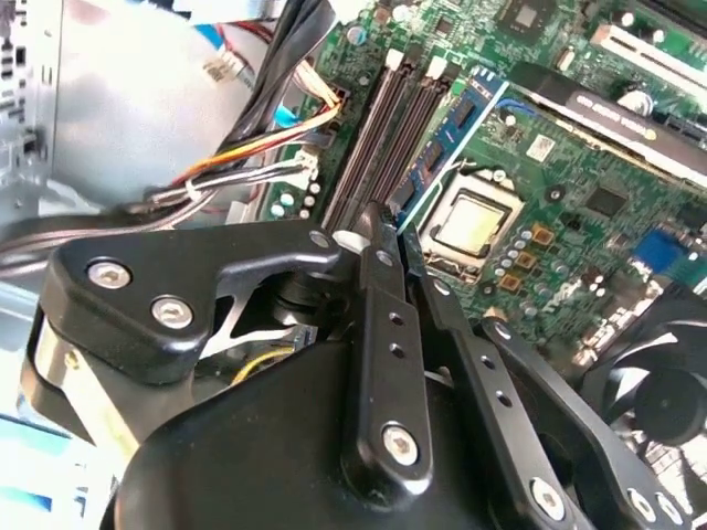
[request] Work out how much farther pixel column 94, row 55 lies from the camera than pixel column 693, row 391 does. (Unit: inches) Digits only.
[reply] 2.2
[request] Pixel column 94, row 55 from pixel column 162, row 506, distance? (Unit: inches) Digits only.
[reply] 11.1
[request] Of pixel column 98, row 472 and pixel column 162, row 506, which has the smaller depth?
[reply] pixel column 162, row 506
